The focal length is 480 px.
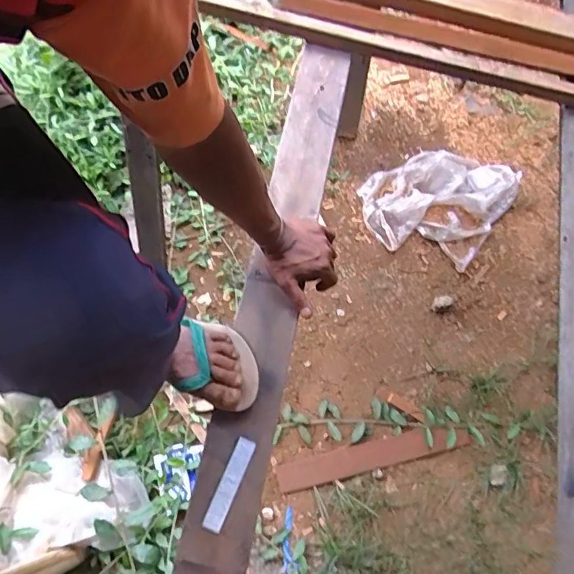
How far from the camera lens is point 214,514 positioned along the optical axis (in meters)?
0.608

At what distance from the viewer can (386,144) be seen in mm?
1855

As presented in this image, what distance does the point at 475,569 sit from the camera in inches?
52.82

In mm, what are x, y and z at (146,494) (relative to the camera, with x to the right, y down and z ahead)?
(-406, 600, 1395)

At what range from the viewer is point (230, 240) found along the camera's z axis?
1.662 metres

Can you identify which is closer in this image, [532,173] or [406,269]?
[406,269]

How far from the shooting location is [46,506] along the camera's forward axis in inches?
51.17

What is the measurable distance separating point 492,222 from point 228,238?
93.4 cm

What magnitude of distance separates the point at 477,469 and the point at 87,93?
5.720 ft

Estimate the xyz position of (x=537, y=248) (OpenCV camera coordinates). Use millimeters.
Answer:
(860, -132, 1659)

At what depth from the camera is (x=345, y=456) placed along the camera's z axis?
1.459 metres

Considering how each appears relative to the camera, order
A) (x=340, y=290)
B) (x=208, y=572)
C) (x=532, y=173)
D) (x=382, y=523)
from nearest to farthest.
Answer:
(x=208, y=572) → (x=382, y=523) → (x=340, y=290) → (x=532, y=173)

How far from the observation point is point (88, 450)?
4.677ft

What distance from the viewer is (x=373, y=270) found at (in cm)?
164.7

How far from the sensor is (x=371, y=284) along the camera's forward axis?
1639 millimetres

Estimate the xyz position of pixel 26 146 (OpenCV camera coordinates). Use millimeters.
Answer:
(-200, -108, 372)

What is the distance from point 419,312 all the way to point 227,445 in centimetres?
111.1

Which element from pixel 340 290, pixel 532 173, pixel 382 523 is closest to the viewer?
pixel 382 523

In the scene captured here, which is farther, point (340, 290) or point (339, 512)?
point (340, 290)

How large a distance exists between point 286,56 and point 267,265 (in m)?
1.559

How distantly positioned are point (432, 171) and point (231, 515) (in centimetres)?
146.3

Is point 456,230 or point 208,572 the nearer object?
point 208,572

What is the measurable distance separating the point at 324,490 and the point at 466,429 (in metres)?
0.472
